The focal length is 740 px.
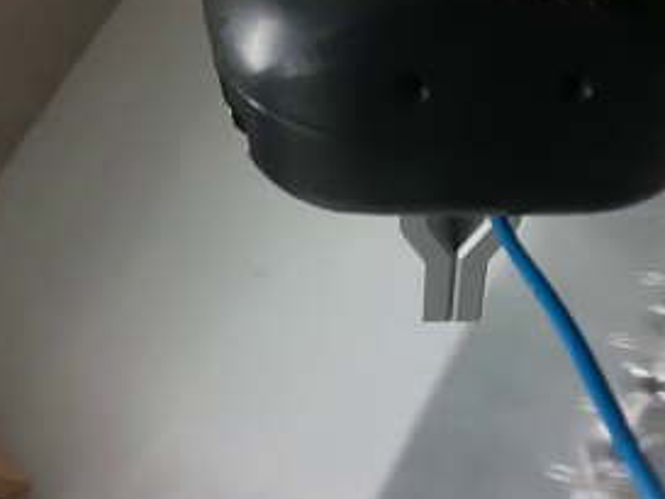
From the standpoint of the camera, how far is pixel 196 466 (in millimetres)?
1190

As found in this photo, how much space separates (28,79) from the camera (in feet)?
7.330

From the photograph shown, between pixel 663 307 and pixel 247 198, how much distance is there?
51.40 inches

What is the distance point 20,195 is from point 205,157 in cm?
69.3

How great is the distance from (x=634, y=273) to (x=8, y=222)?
2027 mm

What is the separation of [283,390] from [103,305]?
56.3cm

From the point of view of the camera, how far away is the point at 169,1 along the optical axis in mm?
2143

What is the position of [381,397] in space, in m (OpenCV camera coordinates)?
(0.070, 0.214, 1.056)

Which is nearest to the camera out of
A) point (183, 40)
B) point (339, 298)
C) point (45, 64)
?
point (339, 298)

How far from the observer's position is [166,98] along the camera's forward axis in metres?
1.862

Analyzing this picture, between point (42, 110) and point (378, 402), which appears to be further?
point (42, 110)

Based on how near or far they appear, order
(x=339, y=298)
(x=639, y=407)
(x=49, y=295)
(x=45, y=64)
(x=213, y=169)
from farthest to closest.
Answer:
(x=45, y=64), (x=49, y=295), (x=213, y=169), (x=339, y=298), (x=639, y=407)

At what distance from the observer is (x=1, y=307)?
1.791m

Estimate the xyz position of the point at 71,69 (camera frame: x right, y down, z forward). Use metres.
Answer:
(-0.766, -0.531, 2.295)

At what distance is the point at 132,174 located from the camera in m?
1.774

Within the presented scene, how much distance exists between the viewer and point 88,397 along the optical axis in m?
1.428

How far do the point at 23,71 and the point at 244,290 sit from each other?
1.278 meters

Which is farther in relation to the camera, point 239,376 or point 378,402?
point 239,376

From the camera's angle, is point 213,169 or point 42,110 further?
point 42,110

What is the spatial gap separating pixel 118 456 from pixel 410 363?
57.1cm

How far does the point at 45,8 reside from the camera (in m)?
2.222

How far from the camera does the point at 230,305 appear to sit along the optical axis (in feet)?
4.390

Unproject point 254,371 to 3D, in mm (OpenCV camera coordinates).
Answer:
(-128, 200, 1223)
